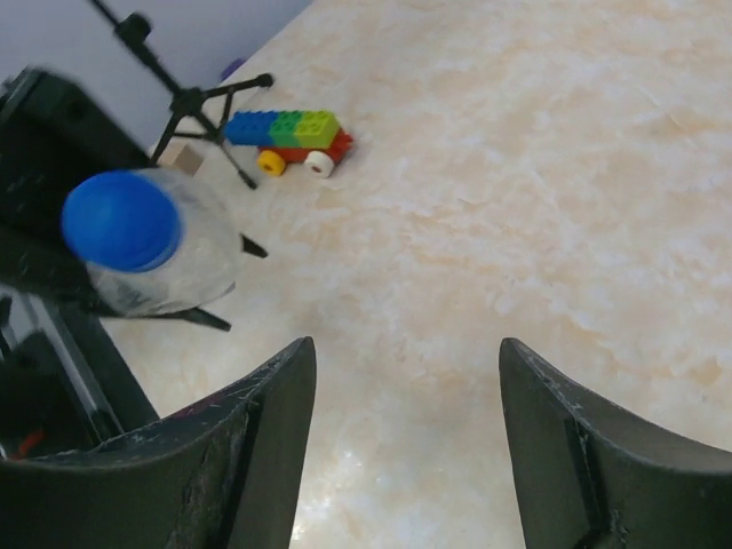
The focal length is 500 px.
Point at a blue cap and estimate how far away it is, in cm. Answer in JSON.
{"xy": [119, 217], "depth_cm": 14.0}
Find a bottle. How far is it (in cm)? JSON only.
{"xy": [152, 237], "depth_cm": 14.5}
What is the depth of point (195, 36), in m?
0.69
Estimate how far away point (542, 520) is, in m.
0.10
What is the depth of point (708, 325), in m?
0.31
